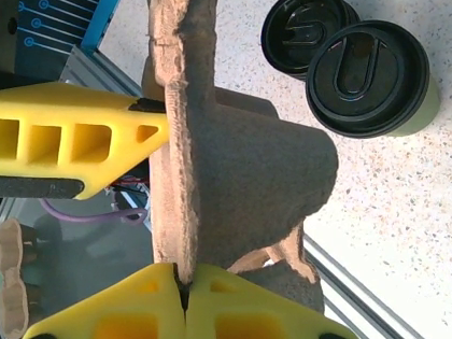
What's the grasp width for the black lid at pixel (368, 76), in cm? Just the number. 8.2
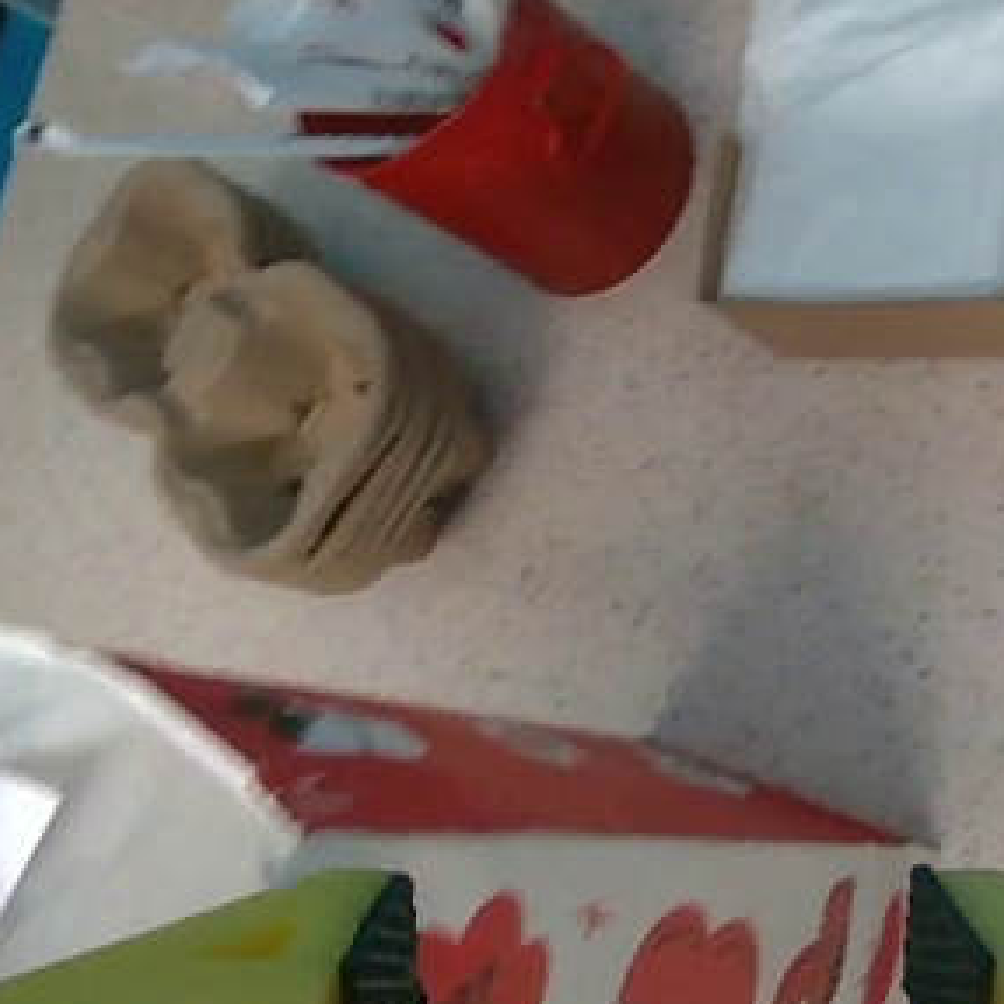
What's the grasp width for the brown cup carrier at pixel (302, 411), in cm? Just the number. 10.3
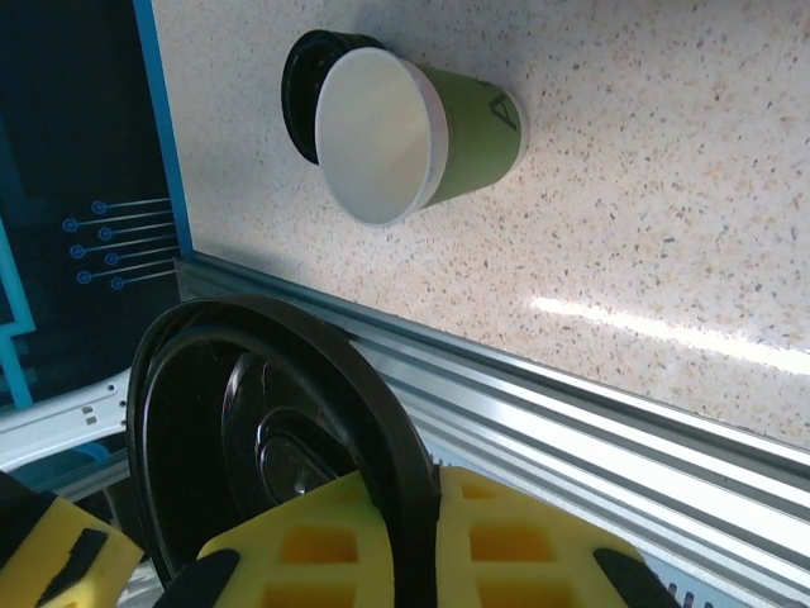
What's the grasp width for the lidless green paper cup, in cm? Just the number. 7.8
